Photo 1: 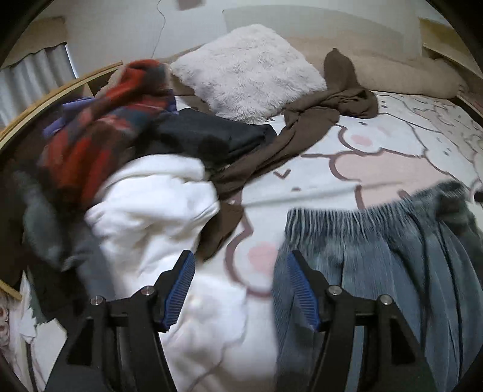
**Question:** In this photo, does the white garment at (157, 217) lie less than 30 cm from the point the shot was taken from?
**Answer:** yep

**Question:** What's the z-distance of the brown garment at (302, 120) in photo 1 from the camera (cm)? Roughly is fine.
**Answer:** roughly 35 cm

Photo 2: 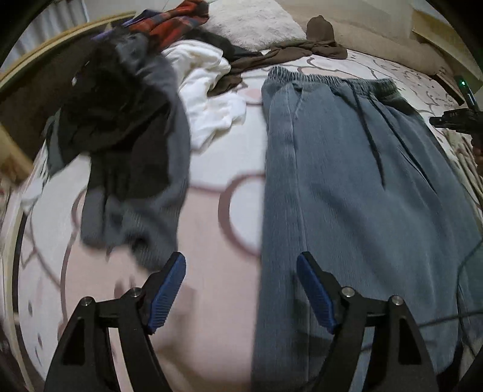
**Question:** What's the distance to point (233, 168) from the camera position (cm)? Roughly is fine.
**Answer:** roughly 21 cm

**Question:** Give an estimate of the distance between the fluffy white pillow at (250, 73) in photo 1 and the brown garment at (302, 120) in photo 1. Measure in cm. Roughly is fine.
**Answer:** roughly 18 cm

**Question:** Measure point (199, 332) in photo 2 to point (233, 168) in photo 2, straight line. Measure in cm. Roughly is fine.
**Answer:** roughly 17 cm

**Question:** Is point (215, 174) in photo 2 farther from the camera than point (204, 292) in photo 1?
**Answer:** yep

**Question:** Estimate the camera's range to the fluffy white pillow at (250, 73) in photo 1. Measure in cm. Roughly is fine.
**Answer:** roughly 37 cm

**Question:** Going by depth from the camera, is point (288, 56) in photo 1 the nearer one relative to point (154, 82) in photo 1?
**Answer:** nope

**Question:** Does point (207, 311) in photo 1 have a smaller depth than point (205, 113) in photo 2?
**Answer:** yep

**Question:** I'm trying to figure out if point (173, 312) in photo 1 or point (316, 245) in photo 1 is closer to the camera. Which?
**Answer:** point (173, 312) in photo 1

